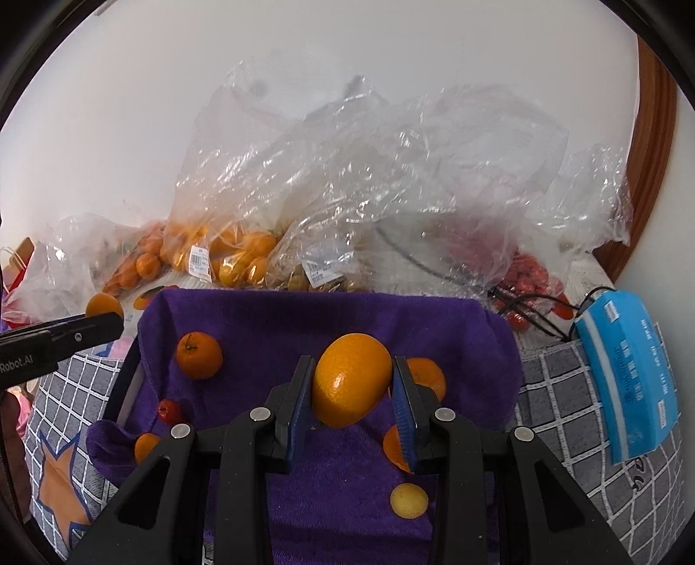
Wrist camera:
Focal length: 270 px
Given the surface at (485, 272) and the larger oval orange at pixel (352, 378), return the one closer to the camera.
The larger oval orange at pixel (352, 378) is nearer.
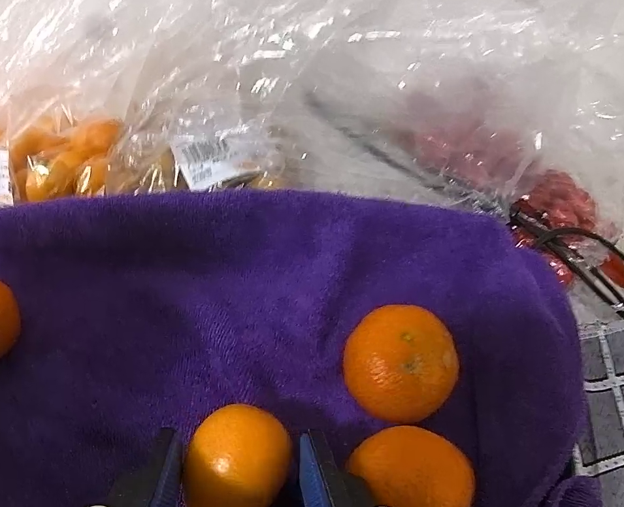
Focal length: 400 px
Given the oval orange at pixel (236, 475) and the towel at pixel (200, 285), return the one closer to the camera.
The oval orange is nearer.
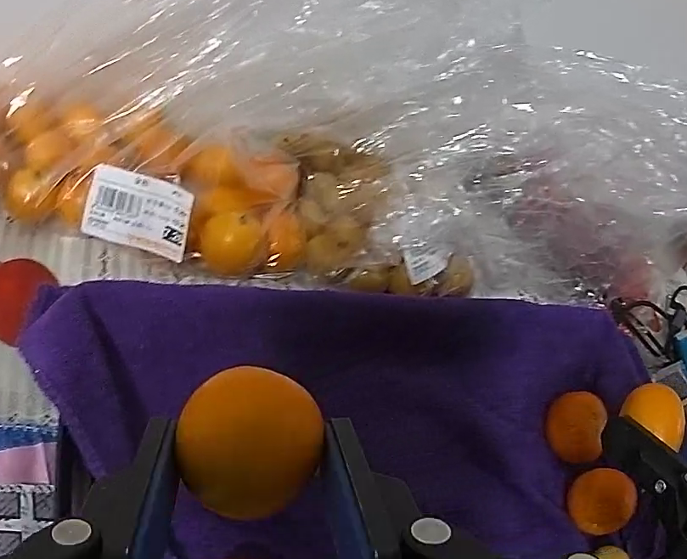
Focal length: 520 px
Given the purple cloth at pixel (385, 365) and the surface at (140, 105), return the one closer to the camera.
The surface at (140, 105) is nearer.
